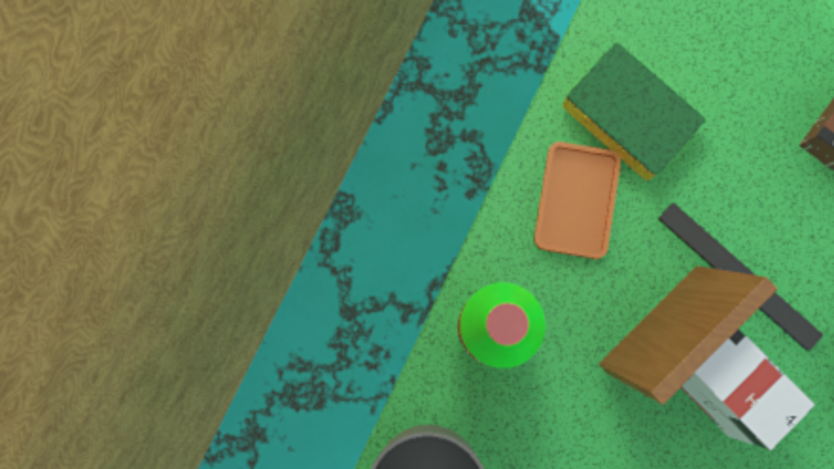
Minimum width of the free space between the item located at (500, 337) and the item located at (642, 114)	15 cm
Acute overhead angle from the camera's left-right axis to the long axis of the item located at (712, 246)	43 degrees
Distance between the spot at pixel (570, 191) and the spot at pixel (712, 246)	13 cm
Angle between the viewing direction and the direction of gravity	6 degrees
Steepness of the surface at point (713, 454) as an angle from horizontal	0 degrees
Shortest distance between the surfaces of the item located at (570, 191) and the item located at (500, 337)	5 cm
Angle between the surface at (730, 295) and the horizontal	79 degrees
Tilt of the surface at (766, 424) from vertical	89 degrees
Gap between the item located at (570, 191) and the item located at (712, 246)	4 cm
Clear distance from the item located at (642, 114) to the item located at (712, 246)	3 cm
